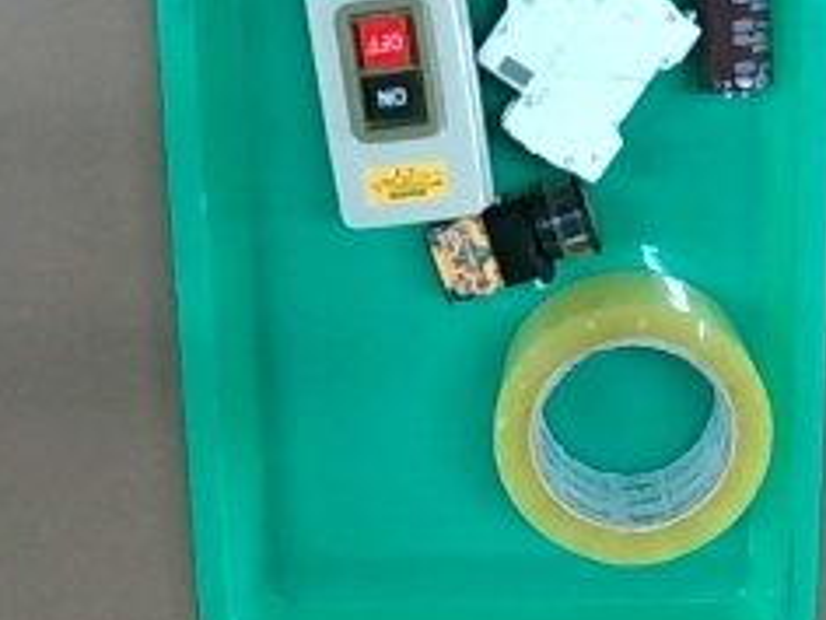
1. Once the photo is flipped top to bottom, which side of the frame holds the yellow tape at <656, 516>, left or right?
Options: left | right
right
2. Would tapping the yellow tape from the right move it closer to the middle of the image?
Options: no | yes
yes
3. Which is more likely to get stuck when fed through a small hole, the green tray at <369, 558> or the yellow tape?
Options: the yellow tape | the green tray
the green tray
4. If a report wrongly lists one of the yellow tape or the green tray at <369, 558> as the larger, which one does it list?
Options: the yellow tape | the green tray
the yellow tape
